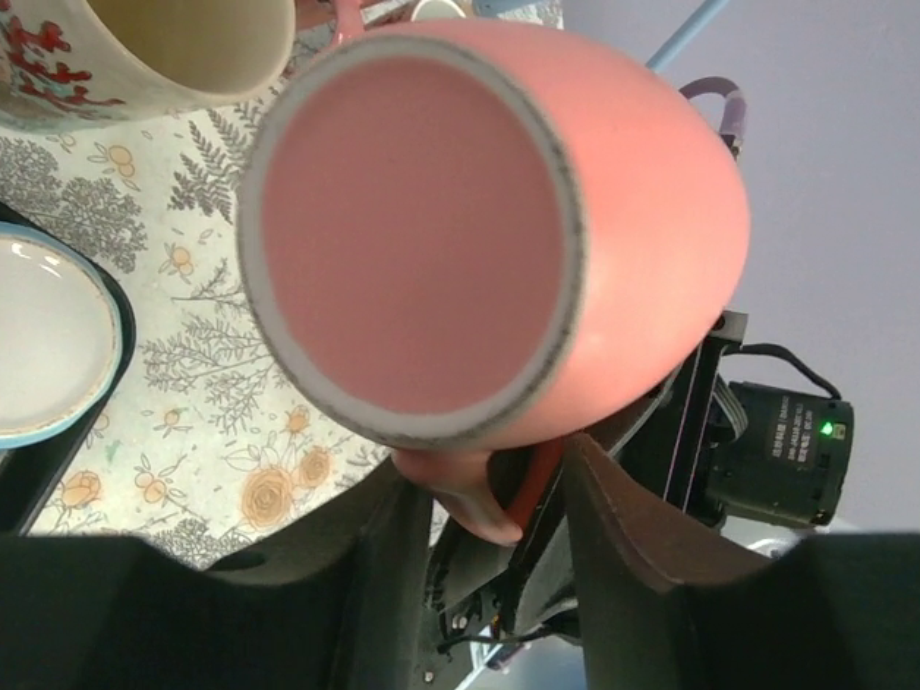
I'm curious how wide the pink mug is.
about 0.078 m

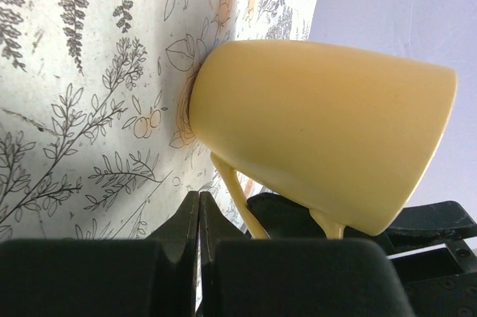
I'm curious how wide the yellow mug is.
about 0.103 m

